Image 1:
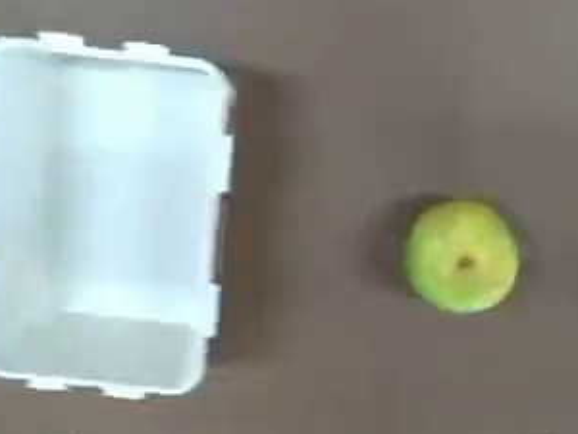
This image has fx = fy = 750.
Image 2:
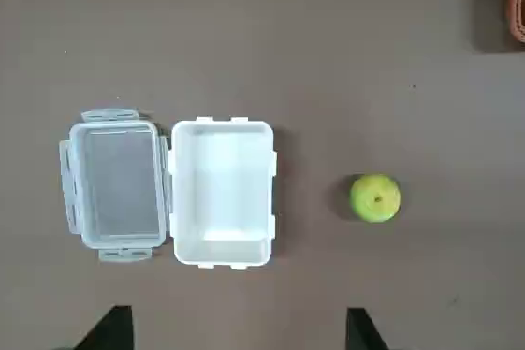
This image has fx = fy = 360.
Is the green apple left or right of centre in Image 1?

Right

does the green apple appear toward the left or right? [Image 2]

Right

